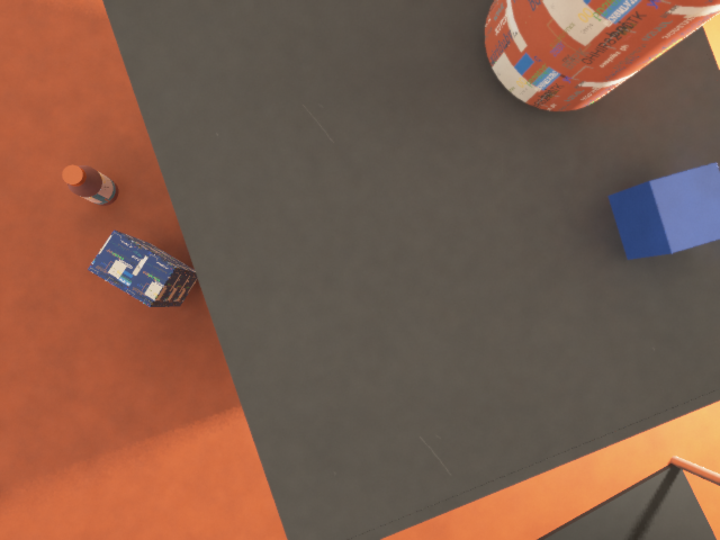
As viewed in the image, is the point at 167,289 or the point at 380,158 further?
the point at 167,289

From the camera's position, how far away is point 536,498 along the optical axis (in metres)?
0.965

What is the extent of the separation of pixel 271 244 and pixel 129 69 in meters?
0.118

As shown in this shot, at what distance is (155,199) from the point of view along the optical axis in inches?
36.92

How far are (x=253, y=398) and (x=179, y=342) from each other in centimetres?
70.3

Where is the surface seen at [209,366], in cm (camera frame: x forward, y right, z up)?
(92.8, -26.2, -16.8)

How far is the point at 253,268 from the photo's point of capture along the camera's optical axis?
0.916 feet

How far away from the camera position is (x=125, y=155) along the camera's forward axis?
93.8 cm

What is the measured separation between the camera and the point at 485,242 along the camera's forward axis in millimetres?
291

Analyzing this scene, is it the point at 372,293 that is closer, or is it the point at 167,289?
the point at 372,293

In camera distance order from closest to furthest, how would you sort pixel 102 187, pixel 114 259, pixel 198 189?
pixel 198 189, pixel 114 259, pixel 102 187

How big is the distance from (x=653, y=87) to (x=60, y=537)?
41.09 inches

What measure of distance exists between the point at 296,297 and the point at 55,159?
0.841 metres

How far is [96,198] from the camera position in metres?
0.874

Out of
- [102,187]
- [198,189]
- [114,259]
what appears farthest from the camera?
[102,187]

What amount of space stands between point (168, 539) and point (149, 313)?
38.5 cm

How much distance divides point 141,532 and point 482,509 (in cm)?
59.1

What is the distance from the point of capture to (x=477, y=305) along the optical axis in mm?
289

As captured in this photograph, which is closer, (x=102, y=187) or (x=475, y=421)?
(x=475, y=421)

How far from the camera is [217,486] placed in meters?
0.917

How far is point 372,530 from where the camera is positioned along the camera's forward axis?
0.276 metres

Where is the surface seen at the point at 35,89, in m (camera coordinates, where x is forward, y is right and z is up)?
(0.931, -0.567, 0.315)

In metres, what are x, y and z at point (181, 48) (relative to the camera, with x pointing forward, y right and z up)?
(0.283, -0.095, 0.117)
